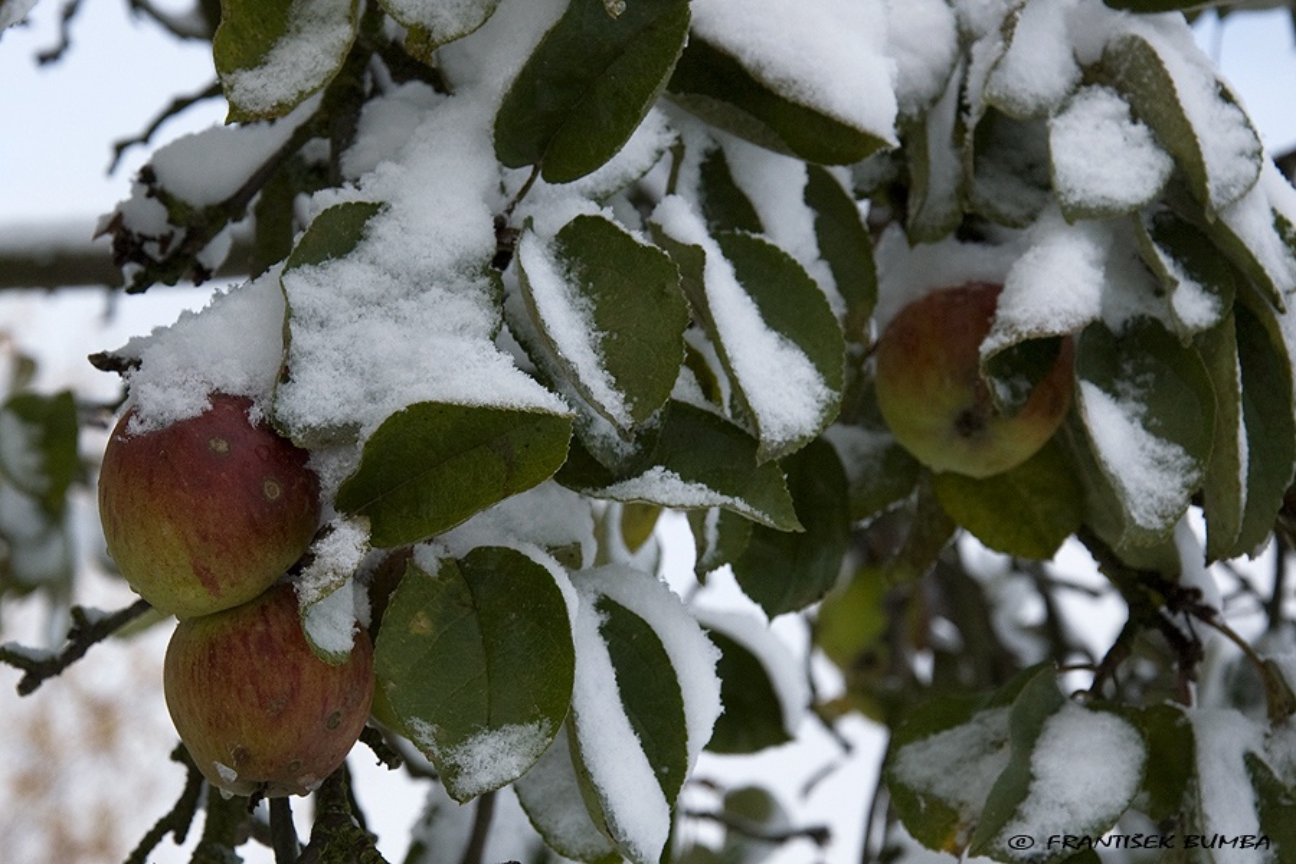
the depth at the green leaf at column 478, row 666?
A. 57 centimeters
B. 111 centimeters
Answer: A
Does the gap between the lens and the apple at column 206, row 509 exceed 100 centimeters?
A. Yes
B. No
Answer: B
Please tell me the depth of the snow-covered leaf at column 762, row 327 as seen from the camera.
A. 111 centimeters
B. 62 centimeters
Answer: B
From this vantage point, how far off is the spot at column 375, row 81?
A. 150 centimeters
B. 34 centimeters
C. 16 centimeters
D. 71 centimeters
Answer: D
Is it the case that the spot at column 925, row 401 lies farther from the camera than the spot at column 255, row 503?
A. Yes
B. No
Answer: A
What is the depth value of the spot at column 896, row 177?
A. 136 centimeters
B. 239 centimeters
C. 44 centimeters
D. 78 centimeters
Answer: D
